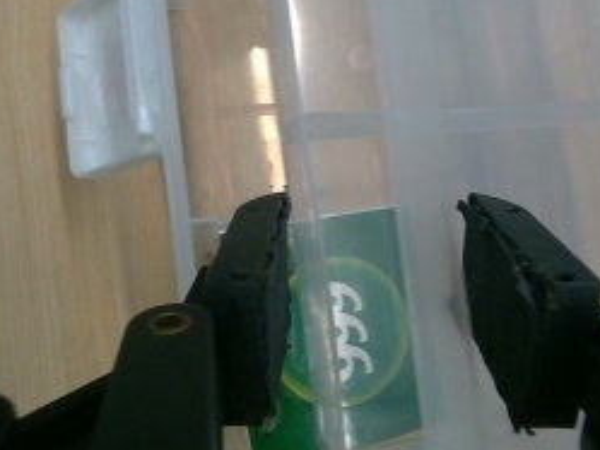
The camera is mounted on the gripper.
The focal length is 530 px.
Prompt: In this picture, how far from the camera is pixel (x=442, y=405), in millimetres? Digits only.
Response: 114

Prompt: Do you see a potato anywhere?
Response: No.

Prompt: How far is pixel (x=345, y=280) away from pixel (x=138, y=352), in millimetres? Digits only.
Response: 68

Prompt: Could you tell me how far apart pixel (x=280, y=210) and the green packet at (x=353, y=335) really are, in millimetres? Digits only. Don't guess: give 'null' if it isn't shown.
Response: 39

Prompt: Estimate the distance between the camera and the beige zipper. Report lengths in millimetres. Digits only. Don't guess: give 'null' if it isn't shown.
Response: null

